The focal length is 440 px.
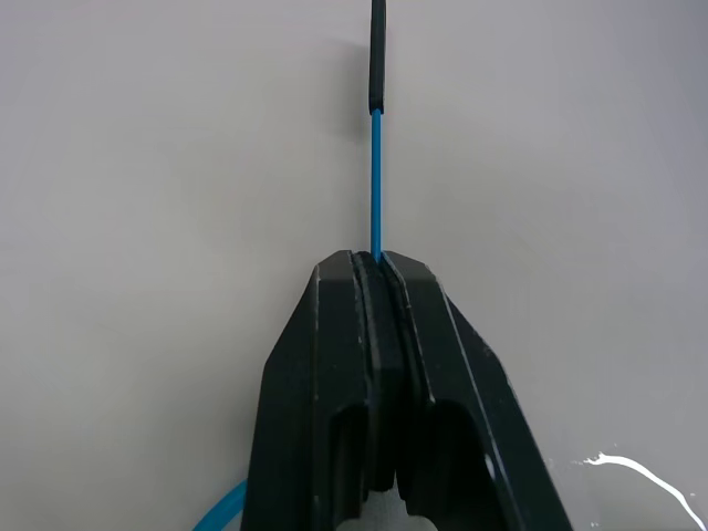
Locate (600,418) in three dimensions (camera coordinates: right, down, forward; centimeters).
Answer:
(5.4, 3.4, 9.3)

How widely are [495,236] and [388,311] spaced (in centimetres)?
5.3

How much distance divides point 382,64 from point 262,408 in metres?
0.095

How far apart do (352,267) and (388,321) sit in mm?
13

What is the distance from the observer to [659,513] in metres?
0.086

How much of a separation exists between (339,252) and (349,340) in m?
0.025

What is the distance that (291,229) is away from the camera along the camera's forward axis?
11.6 cm

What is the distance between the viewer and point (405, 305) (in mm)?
68

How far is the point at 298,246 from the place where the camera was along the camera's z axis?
4.48 inches

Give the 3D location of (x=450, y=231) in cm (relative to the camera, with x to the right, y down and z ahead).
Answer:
(2.6, -0.8, 11.2)

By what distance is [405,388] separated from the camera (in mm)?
62

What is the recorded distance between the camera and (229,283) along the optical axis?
0.111 meters

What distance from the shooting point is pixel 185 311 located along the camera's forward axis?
10.8cm

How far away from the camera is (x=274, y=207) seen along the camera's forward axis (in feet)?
0.395

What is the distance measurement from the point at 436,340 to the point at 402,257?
2.5 centimetres

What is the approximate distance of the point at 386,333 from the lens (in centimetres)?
6.6

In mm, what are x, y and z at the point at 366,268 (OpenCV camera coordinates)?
(3, 1, 80)
